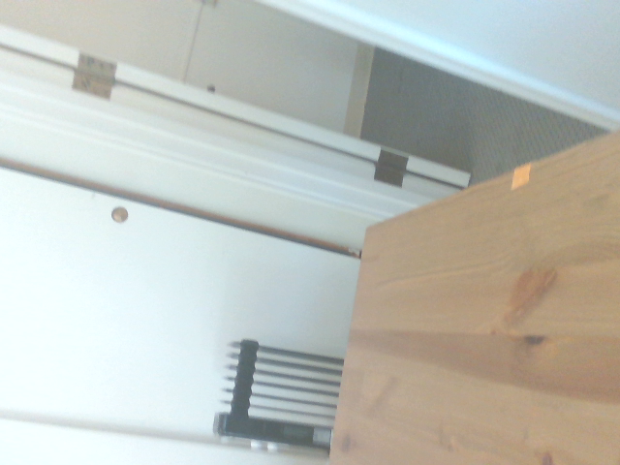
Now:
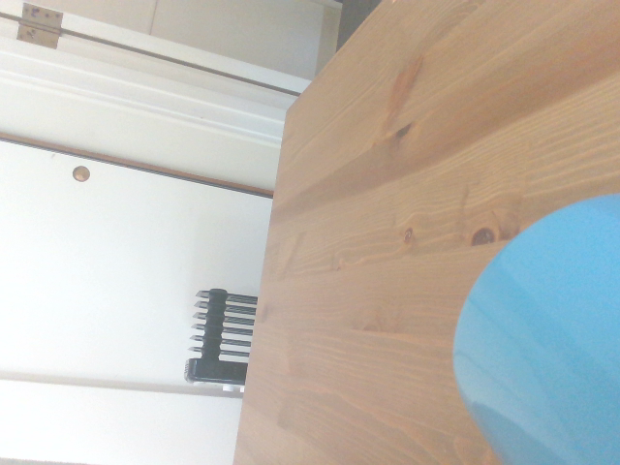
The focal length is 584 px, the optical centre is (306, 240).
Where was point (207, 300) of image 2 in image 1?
[238, 352]
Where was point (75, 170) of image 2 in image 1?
[114, 210]
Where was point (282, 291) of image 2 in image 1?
[368, 428]
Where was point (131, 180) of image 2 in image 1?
[168, 223]
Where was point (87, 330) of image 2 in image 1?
[118, 372]
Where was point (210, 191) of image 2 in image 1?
[245, 236]
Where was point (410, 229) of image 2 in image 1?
[548, 455]
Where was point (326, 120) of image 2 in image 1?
[424, 270]
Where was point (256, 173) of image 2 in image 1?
[290, 220]
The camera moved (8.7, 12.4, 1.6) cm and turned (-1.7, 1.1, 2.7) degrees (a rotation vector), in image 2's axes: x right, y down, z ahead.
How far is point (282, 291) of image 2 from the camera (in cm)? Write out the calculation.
In image 1: (368, 428)
Lens distortion: small
Corrected for the turn = (368, 428) rotated by (1.7, -1.1, -2.7) degrees = (364, 406)
Parallax in y = 406 - 291 = 115 px
Pixels from centre = 406 - 240 = 166 px
Depth = (focal length * move down - pixels from centre * move ahead) / parallax = (584 * 12.4 - 166 * 1.6) / 115 = (7241.6 - 265.6) / 115 = 6976 / 115 = 60.7 cm
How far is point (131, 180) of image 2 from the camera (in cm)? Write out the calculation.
In image 1: (168, 223)
Lens distortion: small
Corrected for the turn = (168, 223) rotated by (1.7, -1.1, -2.7) degrees = (155, 212)
Parallax in y = 212 - 180 = 32 px
Pixels from centre = 212 - 240 = -28 px
Depth = (focal length * move down - pixels from centre * move ahead) / parallax = (584 * 12.4 - (-28) * 1.6) / 32 = (7241.6 - (-44.8)) / 32 = 7286.4 / 32 = 227.7 cm
